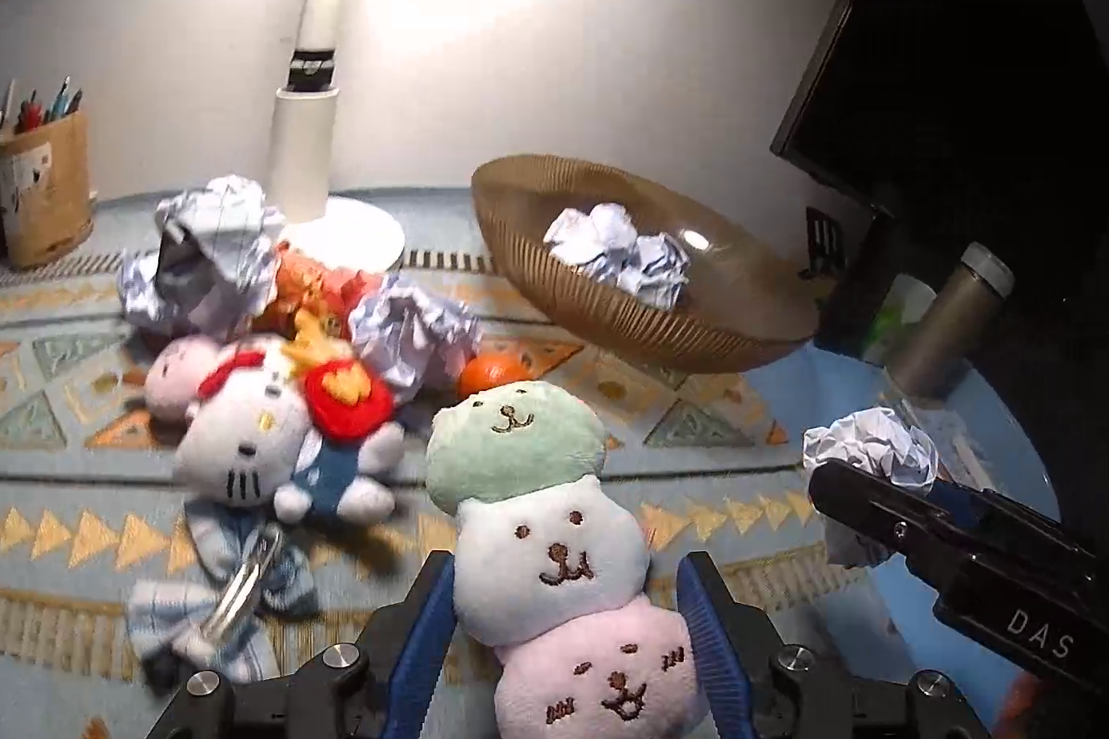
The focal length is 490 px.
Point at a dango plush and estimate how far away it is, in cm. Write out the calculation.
Pixel: (548, 541)
Opposite edges: (471, 638), (648, 573)
Span in the image = √((648 - 471)² + (638 - 573)²) = 189 px
True span ≈ 4.7 cm
Depth = focal length × true span / span in the image = 490 × 4.7 / 189 = 12.2 cm
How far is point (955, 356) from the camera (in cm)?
41.8
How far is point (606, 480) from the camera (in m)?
0.246
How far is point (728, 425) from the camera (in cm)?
31.1
